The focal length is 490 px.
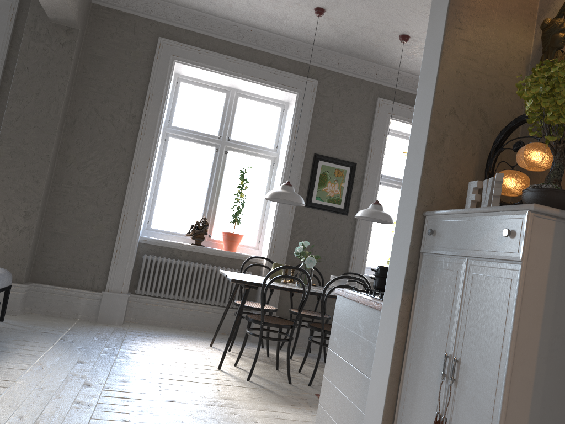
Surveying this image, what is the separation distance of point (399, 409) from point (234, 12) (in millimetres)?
4255

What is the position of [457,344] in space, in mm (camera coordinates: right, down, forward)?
(537, 461, 1705)

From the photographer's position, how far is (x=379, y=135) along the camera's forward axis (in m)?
5.71

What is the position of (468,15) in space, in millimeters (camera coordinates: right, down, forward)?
(739, -884, 2195)

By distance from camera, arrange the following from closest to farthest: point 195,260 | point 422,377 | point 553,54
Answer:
point 422,377
point 553,54
point 195,260

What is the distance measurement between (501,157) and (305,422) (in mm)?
1965

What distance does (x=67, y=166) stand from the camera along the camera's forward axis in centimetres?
484

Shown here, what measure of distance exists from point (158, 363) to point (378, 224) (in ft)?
22.4

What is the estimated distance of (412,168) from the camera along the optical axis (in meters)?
2.20

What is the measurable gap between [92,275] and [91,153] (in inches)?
48.0

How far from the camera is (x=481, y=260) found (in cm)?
166

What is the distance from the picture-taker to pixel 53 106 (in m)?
4.64

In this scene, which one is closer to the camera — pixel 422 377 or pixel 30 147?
pixel 422 377

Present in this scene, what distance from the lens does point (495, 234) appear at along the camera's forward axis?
1616mm

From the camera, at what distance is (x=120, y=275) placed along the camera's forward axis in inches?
193

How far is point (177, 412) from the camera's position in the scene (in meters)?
2.81

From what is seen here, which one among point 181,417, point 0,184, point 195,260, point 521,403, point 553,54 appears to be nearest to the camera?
point 521,403

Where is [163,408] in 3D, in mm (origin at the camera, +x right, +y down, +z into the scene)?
(-812, 1136, 2823)

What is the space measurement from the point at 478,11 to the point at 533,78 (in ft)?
2.46

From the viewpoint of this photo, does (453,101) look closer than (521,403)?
No

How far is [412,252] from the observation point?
208 centimetres

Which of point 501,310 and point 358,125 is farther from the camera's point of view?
point 358,125

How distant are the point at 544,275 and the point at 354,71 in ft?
15.0
